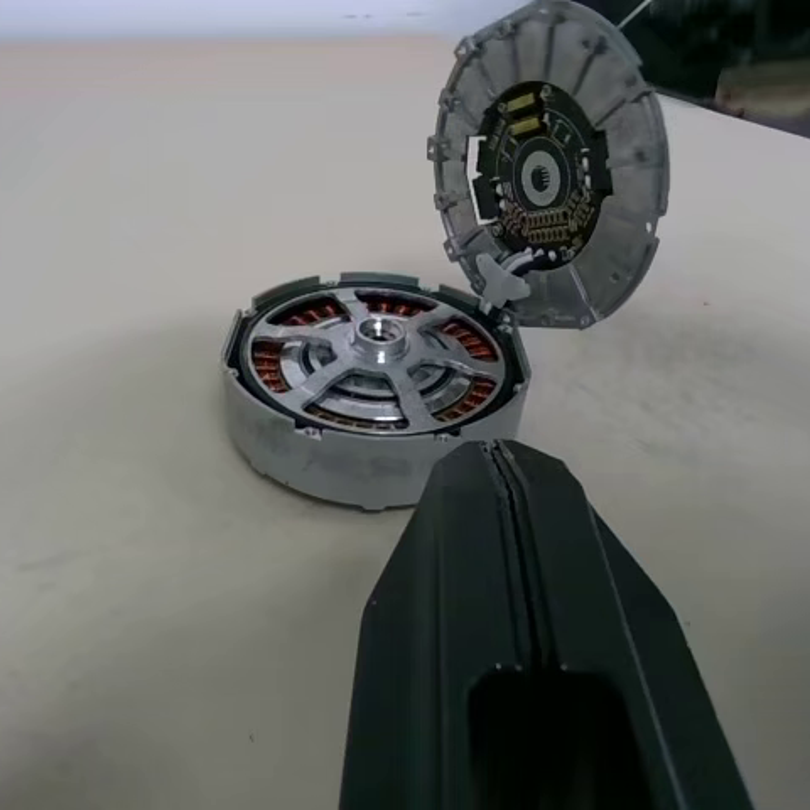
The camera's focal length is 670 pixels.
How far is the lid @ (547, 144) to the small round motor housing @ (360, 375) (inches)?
That's roughly 3.2 inches.
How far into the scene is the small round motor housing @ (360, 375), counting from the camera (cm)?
19.2 centimetres, roughly.
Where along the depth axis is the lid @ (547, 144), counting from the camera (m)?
Around 0.173 metres.
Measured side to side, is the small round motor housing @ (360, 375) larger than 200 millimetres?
nope
